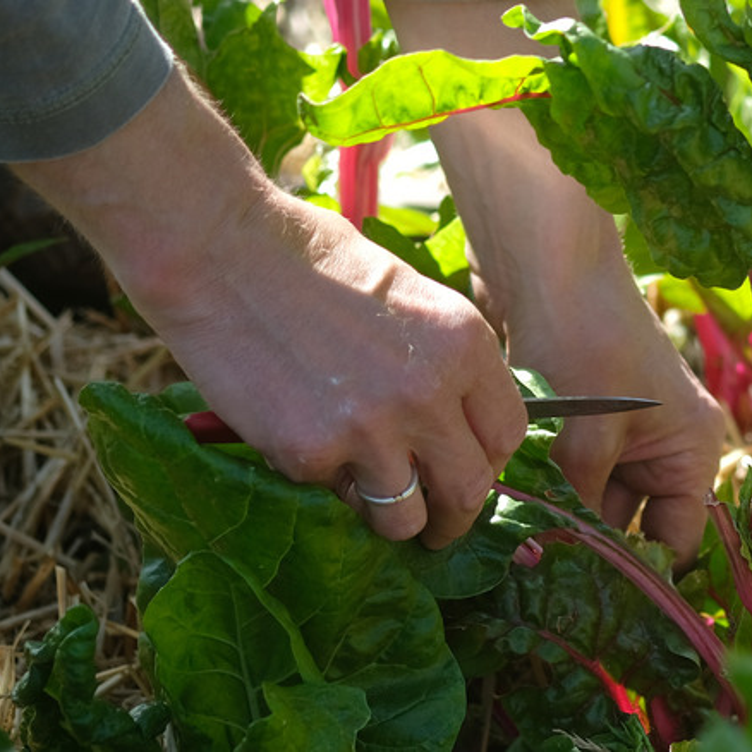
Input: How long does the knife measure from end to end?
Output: 0.189m
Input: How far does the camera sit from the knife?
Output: 0.816m
